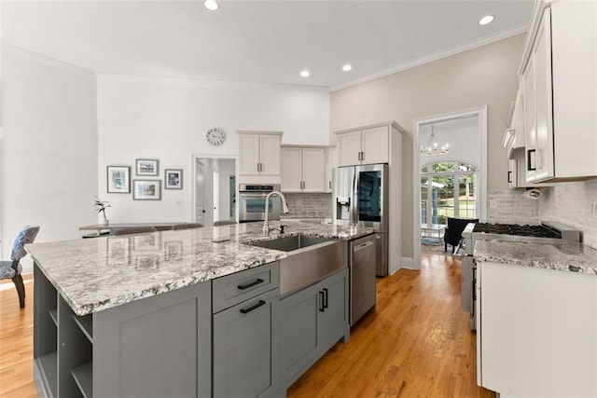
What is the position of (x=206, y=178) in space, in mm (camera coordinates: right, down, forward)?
(-2066, -461, 5820)

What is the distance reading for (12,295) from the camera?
10.7 feet

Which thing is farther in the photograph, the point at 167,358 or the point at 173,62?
the point at 173,62

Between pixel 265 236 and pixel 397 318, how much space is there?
1.65 meters

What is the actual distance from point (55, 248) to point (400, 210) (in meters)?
4.27

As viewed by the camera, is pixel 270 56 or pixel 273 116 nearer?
pixel 270 56

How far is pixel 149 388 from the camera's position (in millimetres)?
933

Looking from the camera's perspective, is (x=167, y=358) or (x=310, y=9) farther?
(x=310, y=9)

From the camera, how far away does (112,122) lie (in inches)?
190

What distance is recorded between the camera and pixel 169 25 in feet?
11.4

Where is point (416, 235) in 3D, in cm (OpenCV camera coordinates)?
(198, 61, 435)

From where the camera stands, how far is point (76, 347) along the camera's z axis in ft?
3.97

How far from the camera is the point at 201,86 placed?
5.15 meters

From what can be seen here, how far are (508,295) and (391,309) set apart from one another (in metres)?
1.55

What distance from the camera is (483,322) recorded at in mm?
1517

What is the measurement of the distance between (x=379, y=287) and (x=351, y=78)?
3850 mm

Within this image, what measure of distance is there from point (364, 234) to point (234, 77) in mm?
4234

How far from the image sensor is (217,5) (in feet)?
10.1

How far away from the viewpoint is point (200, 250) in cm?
153

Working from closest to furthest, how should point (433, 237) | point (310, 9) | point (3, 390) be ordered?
point (3, 390), point (310, 9), point (433, 237)

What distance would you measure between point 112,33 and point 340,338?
4.84m

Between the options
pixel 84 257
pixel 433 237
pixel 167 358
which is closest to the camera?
pixel 167 358

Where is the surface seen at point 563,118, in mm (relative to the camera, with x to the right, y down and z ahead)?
(1252, -378, 1221)
